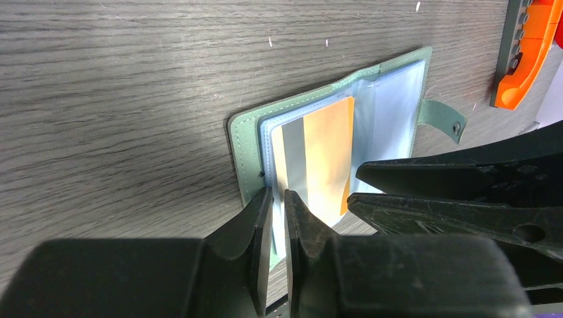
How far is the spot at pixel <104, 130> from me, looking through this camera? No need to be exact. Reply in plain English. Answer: 0.10 m or so.
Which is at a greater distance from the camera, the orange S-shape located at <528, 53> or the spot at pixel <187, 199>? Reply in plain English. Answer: The orange S-shape located at <528, 53> is the more distant one.
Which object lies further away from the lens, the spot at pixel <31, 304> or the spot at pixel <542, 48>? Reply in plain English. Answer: It's the spot at pixel <542, 48>.
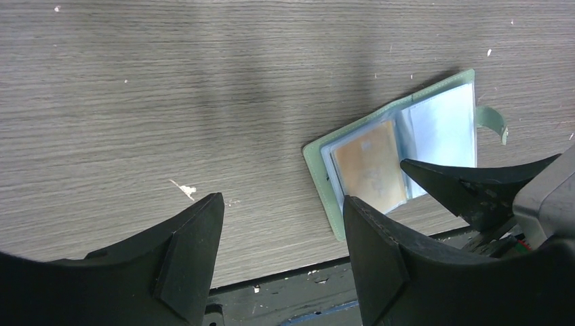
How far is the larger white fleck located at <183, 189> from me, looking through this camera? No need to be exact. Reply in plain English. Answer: 0.21 m or so.
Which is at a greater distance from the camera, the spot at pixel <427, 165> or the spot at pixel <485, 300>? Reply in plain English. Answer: The spot at pixel <427, 165> is the more distant one.
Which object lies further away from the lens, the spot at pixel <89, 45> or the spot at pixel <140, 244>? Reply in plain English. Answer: It's the spot at pixel <89, 45>.
